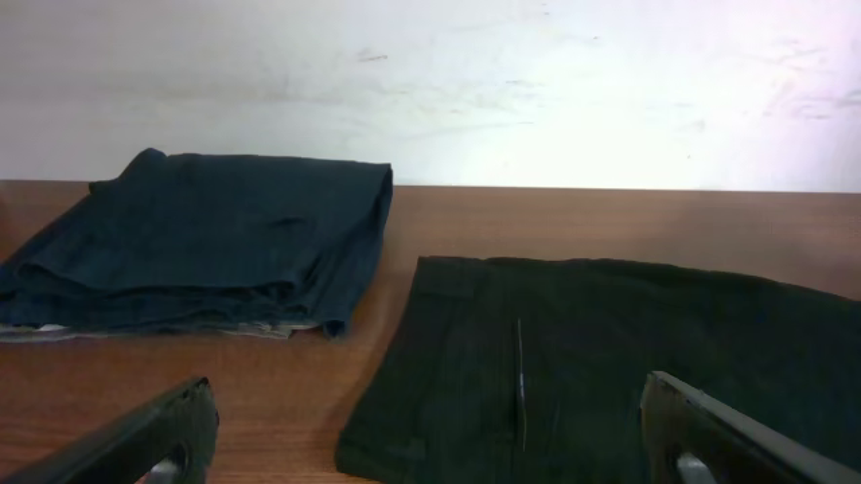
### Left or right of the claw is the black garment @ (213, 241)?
Should be left.

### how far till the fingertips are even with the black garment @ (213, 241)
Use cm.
The black garment @ (213, 241): 27.0 cm.

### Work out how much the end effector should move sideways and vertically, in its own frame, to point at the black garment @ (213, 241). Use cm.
The gripper should go 19.0 cm to the left and 9.3 cm down.

